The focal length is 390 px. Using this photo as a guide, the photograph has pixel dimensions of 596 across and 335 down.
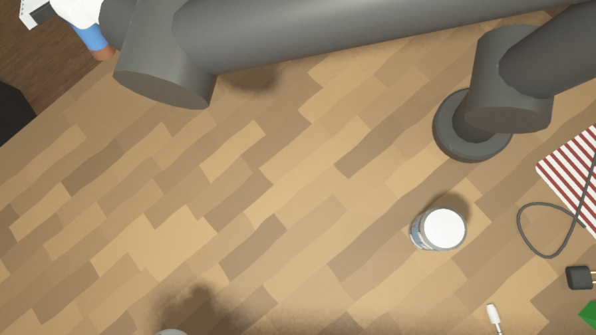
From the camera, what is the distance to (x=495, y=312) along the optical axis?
0.545m

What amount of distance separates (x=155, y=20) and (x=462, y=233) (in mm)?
389

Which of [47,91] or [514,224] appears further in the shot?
[47,91]

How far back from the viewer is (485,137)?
545mm

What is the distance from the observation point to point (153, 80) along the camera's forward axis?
0.324m

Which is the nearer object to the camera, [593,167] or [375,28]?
[375,28]

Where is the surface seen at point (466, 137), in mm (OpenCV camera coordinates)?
(239, -43, 560)

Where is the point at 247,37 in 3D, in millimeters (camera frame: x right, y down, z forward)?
(-38, -97, 293)

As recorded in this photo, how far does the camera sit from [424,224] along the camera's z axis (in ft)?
1.527

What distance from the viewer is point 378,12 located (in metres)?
0.250

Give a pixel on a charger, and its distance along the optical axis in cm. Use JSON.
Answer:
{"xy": [579, 278], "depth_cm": 53.3}

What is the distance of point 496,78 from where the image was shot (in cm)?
40.8

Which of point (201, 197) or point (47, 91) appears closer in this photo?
point (201, 197)

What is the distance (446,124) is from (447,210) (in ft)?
0.557

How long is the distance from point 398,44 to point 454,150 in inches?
8.13

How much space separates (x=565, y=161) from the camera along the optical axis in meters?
0.579

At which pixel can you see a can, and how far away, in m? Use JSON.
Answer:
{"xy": [438, 229], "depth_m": 0.462}

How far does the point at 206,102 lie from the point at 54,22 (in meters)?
2.004

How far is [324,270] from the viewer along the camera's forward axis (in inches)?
23.72
